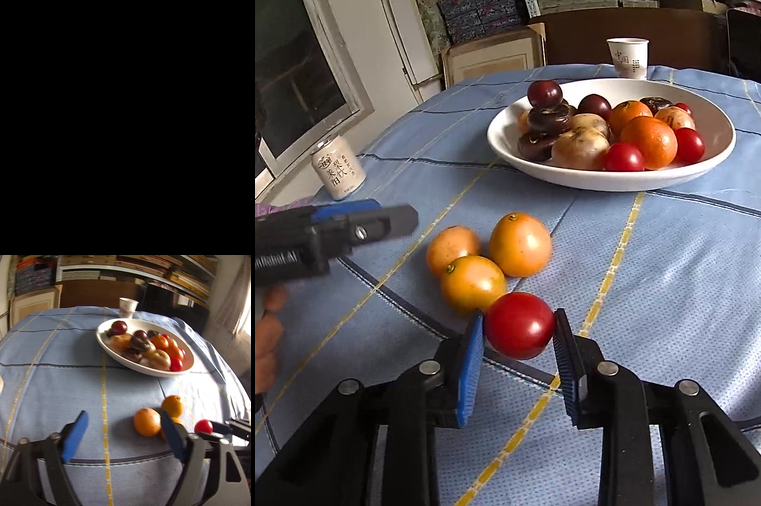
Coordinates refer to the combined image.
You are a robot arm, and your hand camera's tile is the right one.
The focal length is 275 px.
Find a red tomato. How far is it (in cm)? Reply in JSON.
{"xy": [520, 324], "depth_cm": 10.6}
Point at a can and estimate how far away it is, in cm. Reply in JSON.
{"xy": [338, 168], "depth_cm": 31.4}
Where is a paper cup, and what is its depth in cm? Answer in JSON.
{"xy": [627, 56], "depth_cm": 34.5}
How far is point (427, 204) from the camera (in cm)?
26.5
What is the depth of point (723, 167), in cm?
20.1
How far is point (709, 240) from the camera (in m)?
0.157
